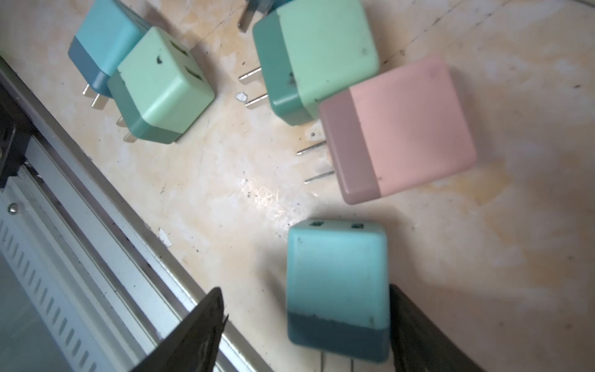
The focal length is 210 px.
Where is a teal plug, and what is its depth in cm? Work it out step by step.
Position in the image: (338, 276)
Edge pixels: (286, 290), (389, 290)
Apparent size = 389 - 286 = 103 px
Actual size ~ 4.1 cm
Depth = focal length * actual size / apparent size = 210 * 4.1 / 103 = 8.4 cm
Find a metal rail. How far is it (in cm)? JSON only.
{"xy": [96, 206], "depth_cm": 16.5}
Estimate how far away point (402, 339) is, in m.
0.085
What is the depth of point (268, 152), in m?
0.119
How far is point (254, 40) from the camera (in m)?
0.090
